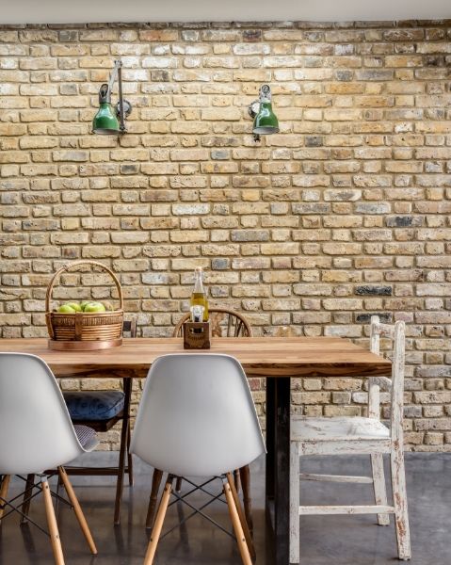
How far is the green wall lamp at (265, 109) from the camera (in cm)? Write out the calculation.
Endpoints: (263, 84), (274, 134)
Actual span ≈ 27.3 cm
Span in pixels = √((274 − 263)² + (134 − 84)²) = 51 px
Focal length ≈ 630 px
Distance = focal length × actual span / span in pixels = 630 × 27.3 / 51 = 337.2 cm
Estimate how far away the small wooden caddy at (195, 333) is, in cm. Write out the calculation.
Endpoints: (197, 322), (197, 350)
Actual span ≈ 11.0 cm
Span in pixels = 350 − 322 = 28 px
Distance = focal length × actual span / span in pixels = 630 × 11.0 / 28 = 247.5 cm
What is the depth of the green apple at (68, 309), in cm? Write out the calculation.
Endpoints: (58, 309), (75, 309)
Actual span ≈ 7.1 cm
Span in pixels = 75 − 58 = 17 px
Distance = focal length × actual span / span in pixels = 630 × 7.1 / 17 = 263.1 cm
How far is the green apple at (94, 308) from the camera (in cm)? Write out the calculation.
Endpoints: (82, 308), (106, 307)
Actual span ≈ 9.8 cm
Span in pixels = √((106 − 82)² + (308 − 307)²) = 24 px
Distance = focal length × actual span / span in pixels = 630 × 9.8 / 24 = 257.2 cm
